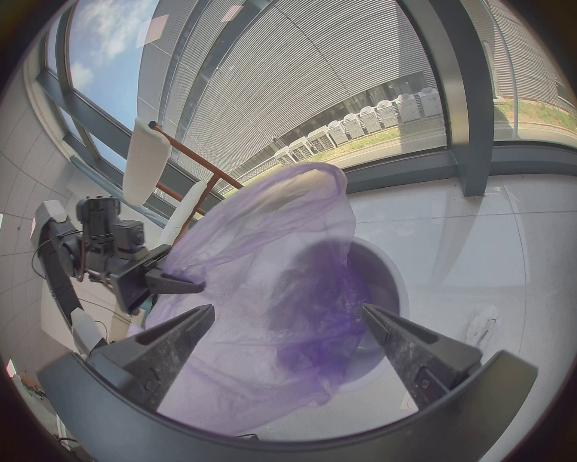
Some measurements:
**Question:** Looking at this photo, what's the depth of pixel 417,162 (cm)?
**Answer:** 37.1 centimetres.

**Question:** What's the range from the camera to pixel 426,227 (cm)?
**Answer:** 33.6 centimetres.

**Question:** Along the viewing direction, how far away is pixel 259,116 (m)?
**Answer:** 0.511 metres.

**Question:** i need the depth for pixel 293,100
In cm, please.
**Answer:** 41.6 centimetres.

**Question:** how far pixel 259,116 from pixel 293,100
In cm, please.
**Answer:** 15.9 centimetres.

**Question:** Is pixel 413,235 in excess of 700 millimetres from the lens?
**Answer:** Nope.

